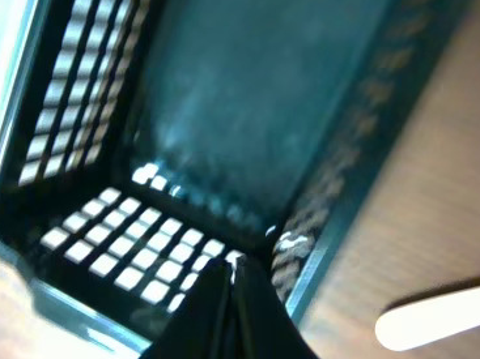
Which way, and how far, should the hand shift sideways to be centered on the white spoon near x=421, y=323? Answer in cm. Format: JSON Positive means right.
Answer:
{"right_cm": 10.1}
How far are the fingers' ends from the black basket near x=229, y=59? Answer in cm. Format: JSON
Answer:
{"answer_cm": 14.1}
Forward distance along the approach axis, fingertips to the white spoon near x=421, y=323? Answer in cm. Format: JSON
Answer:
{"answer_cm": 9.0}
